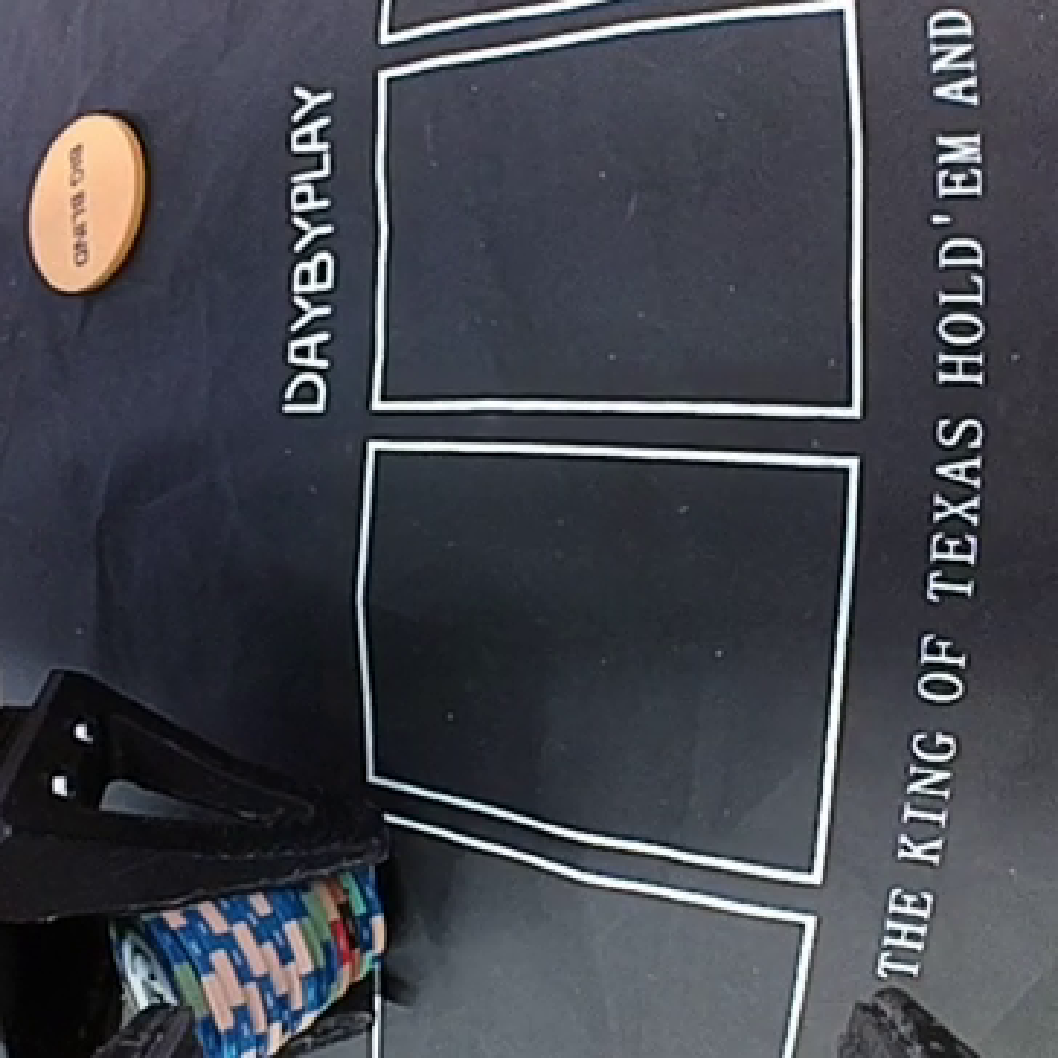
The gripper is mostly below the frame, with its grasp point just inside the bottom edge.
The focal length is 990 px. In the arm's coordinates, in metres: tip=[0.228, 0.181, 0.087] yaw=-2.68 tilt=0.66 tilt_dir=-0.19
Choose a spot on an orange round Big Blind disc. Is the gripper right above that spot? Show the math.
Orange round Big Blind disc: at (88, 187)
Where the gripper would land: (762, 831)
Offset right in the picture: about -0.175 m
Offset up in the picture: about 0.142 m
Picture right, in the arm's axes = (cos(yaw), sin(yaw)) = (cos(-2.68), sin(-2.68)) = (-0.895, -0.445)
Picture up, in the arm's axes = (-sin(yaw), cos(yaw)) = (0.445, -0.895)
Move = offset right * picture right + offset up * picture up = -0.175 * (-0.895, -0.445) + 0.142 * (0.445, -0.895) = (0.220, -0.049) m
New position = tip + move = (0.228, 0.181) + (0.220, -0.049) = (0.448, 0.132) m
Length of the move = sqrt(0.220^2 + (-0.049)^2) = 0.225 m
Lined up (within 0.02 m)? 0.225 >= 0.02, so no
